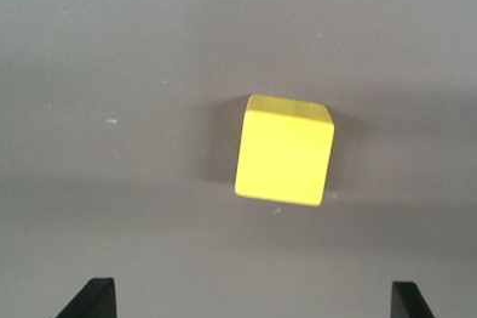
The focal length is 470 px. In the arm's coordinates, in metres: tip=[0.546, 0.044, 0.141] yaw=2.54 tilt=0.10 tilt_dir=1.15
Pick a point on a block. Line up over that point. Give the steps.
Block: at (283, 151)
Going straight down, the gripper lands at: (263, 191)
Gap right in the image ≈ 0.011 m
Gap up in the image ≈ 0.022 m
Image right, in the arm's axes = (cos(yaw), sin(yaw)) = (cos(2.54), sin(2.54)) = (-0.824, 0.566)
Image up, in the arm's axes = (-sin(yaw), cos(yaw)) = (-0.566, -0.824)
Move = gap right × image right + gap up × image up = 0.011 × (-0.824, 0.566) + 0.022 × (-0.566, -0.824) = (-0.022, -0.012) m
Target = tip + move = (0.546, 0.044) + (-0.022, -0.012) = (0.524, 0.032) m
Distance to move = √((-0.022)² + (-0.012)²) = 0.025 m
Already lined up (within 0.02 m)? 0.025 ≥ 0.02, so no
